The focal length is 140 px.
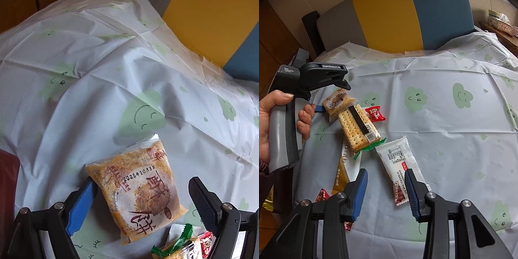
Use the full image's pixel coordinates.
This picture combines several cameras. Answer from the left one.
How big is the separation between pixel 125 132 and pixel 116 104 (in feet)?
0.095

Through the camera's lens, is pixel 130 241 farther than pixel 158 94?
No

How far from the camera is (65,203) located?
0.238 ft

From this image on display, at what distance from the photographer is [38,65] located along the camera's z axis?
15.9 cm

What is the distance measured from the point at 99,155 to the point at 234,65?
714 mm

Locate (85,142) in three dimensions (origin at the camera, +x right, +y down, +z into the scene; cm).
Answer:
(-4.0, 1.2, 11.9)

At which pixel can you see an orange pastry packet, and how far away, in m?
(142, 189), 0.102 m

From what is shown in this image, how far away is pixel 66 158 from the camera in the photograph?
0.113m

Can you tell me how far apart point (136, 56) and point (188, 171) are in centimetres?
16.5

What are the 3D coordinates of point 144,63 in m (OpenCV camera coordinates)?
(0.019, -0.093, 0.175)

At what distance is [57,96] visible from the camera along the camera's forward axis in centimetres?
14.0

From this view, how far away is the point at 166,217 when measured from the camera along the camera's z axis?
9.4cm

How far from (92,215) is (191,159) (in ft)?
0.389

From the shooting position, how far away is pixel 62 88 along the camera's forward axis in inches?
5.67

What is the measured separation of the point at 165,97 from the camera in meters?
0.155

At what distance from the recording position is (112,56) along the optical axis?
0.520 feet

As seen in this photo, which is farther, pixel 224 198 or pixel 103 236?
pixel 224 198

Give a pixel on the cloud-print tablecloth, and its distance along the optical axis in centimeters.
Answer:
(99, 74), 13.9 centimeters

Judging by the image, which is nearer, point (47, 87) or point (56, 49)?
point (47, 87)
